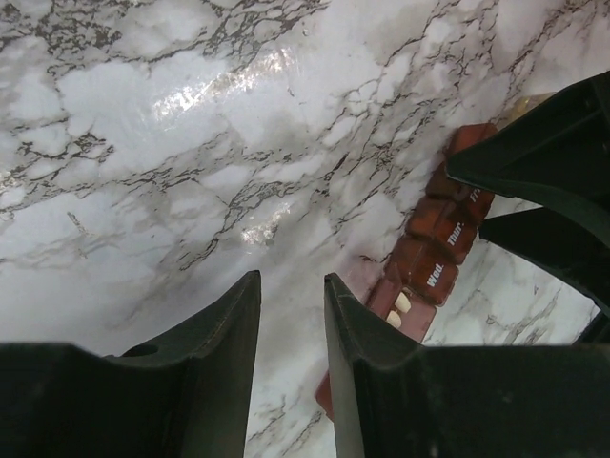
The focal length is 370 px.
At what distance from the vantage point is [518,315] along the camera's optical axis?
0.33m

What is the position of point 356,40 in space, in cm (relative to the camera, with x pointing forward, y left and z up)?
(19.5, -2.6, 10.1)

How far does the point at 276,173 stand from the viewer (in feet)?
0.60

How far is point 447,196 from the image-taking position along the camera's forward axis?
0.22 meters

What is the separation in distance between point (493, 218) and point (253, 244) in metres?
0.18

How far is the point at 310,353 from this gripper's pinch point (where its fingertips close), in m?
0.08

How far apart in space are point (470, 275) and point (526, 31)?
18.5cm

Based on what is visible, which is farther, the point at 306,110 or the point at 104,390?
the point at 306,110

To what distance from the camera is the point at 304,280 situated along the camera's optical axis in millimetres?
200

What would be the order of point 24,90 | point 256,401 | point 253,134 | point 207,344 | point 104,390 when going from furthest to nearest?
point 256,401 > point 253,134 > point 24,90 > point 207,344 > point 104,390

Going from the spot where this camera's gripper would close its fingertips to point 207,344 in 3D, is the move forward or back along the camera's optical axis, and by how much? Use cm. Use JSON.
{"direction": "back", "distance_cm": 7.1}

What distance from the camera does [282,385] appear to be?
7.99 inches

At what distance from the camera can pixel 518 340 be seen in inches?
13.21

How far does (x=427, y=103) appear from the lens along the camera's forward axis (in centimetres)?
22.9

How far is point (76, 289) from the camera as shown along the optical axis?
0.14 metres

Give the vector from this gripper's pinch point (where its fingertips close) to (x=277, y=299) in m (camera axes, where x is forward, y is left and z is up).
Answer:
(0.044, 0.009, -0.015)

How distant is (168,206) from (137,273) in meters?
0.03

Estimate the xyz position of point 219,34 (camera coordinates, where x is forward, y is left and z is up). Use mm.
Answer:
(158, 37, 85)

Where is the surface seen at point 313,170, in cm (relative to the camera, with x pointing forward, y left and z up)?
(19.2, -0.3, 3.2)

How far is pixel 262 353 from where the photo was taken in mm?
193

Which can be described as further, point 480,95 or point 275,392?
point 480,95

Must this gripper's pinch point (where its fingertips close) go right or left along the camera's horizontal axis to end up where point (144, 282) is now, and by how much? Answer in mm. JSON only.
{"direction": "left", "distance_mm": 63}

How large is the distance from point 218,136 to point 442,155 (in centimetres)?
15.1

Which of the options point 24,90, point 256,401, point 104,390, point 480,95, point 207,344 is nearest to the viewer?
point 104,390

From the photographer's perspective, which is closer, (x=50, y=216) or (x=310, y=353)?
(x=50, y=216)

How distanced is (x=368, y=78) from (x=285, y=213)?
87 millimetres

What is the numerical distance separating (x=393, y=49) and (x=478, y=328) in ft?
0.72
